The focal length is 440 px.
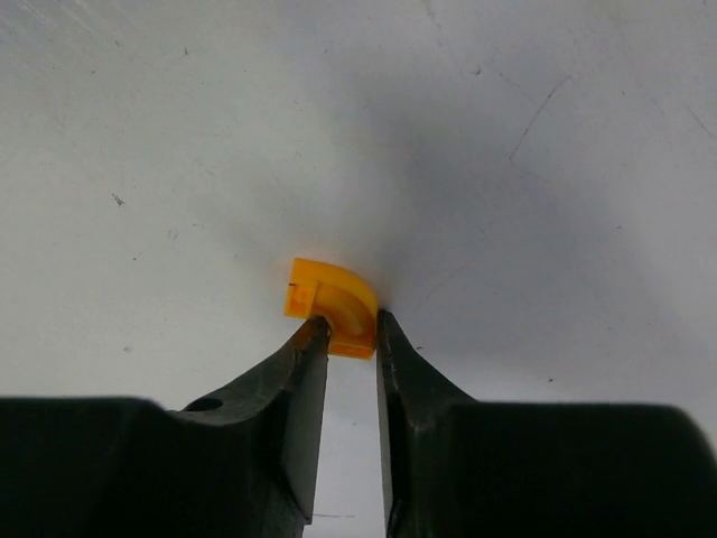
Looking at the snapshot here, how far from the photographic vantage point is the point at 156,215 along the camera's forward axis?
4.68 inches

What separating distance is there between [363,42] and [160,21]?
4.0 centimetres

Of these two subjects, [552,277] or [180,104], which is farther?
[552,277]

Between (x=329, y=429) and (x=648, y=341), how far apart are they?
13.6 centimetres

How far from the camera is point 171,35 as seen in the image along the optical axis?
88 millimetres

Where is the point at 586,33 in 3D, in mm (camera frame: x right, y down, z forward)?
(44, -47, 88)

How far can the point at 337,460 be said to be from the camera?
0.225m

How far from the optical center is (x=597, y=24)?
0.087 metres

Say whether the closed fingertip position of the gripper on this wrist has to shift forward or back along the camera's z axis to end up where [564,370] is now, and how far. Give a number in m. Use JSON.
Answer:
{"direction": "forward", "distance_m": 0.021}

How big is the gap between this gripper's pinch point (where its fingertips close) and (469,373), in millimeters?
55

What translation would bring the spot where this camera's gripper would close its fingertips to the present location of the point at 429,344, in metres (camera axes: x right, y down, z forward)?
(0.028, 0.010, 0.009)

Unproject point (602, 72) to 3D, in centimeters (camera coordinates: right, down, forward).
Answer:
(5.0, -4.2, 9.4)

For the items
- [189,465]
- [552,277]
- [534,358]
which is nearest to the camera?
[189,465]

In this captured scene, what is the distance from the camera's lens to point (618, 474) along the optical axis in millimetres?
30

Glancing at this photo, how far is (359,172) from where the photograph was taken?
110mm

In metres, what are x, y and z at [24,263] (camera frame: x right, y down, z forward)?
(-0.103, -0.001, 0.131)

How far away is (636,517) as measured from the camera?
1.12 inches

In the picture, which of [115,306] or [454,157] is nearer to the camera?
[454,157]

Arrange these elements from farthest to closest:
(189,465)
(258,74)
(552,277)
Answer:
1. (552,277)
2. (258,74)
3. (189,465)

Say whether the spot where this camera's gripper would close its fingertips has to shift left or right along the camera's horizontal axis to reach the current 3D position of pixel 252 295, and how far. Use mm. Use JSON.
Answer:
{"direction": "left", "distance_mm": 31}

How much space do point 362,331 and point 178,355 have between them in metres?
0.072

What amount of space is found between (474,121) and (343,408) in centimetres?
13.4

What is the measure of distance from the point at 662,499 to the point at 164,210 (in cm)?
12.0

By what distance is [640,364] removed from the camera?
16.8 cm

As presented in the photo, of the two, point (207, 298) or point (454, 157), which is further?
point (207, 298)

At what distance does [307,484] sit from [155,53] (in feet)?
0.336

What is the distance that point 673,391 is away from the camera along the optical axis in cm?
18.2
